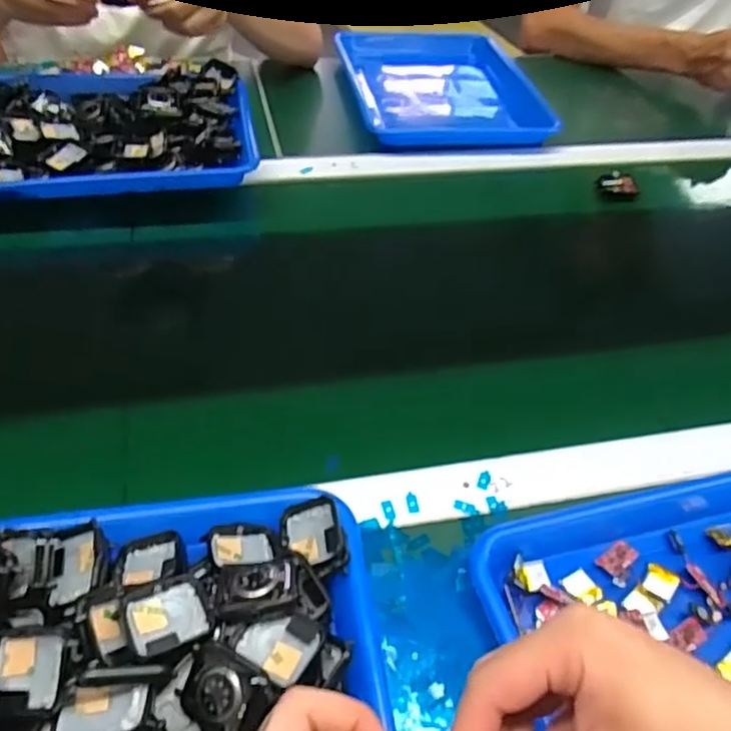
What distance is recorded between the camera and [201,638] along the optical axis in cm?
33.4

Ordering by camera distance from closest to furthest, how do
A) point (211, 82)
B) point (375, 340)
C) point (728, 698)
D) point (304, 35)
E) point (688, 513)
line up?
point (728, 698)
point (688, 513)
point (211, 82)
point (304, 35)
point (375, 340)

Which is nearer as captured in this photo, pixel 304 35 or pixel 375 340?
pixel 304 35

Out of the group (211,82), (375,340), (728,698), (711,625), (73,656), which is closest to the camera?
(728,698)

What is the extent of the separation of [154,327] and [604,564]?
0.818 metres

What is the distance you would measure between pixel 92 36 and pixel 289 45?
0.879 ft

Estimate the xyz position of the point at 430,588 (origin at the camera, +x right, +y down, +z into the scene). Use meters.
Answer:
(0.040, 0.139, 0.413)

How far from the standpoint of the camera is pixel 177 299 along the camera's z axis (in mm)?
1064

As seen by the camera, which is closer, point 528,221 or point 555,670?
point 555,670

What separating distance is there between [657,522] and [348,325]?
1.272m

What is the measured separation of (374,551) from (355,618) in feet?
0.199

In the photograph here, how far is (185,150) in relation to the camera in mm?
704

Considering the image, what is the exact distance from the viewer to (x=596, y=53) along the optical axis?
97.9cm

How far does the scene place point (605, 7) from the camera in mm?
1097

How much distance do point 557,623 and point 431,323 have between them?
1561mm

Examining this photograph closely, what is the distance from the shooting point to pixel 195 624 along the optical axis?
343mm

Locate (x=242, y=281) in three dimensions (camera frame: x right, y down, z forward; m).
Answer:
(-0.223, -0.152, 1.201)

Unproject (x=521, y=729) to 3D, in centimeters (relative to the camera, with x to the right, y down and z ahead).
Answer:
(6.3, 14.8, 26.8)

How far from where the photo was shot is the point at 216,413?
541 millimetres

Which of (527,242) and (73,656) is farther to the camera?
(527,242)

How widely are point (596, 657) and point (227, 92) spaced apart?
0.715m

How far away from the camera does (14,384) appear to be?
36.56 inches

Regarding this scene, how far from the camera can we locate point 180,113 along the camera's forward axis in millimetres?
703
